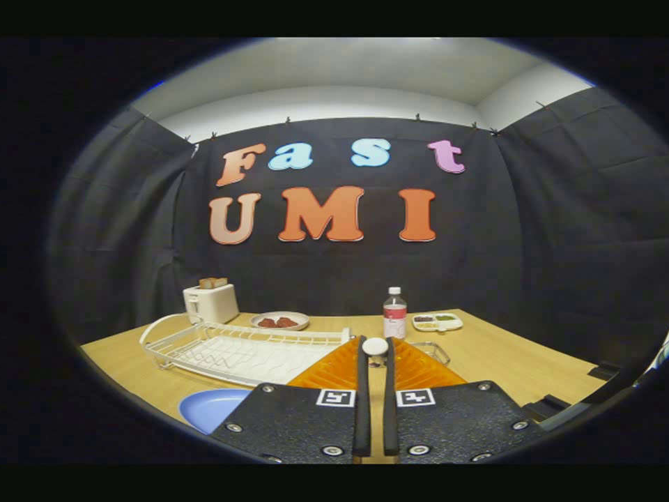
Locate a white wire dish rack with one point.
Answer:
[231, 345]

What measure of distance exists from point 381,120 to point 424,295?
0.986 m

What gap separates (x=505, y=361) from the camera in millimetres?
343

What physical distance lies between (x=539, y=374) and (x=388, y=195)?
0.885 metres

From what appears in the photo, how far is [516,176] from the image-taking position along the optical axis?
827 millimetres

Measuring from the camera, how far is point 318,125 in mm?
991

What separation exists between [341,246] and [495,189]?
812 millimetres

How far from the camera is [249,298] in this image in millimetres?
920

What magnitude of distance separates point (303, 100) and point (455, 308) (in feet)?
5.442

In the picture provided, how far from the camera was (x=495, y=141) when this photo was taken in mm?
894

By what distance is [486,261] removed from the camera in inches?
33.09

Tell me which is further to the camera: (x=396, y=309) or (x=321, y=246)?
(x=321, y=246)

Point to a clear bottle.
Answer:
(394, 314)

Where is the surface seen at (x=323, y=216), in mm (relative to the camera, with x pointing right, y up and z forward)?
(-50, 162, 928)

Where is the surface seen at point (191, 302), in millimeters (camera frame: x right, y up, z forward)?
(-495, -190, 648)

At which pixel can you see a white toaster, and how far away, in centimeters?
[210,302], 66.7 centimeters

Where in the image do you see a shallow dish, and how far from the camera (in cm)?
(279, 321), 78.5 cm

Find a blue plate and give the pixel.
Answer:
(214,408)

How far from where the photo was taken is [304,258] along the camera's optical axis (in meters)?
0.918

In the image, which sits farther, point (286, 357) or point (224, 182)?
point (224, 182)

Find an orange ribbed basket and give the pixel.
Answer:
[336, 369]

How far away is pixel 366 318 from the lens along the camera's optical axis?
833 millimetres

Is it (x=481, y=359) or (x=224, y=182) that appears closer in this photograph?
(x=481, y=359)
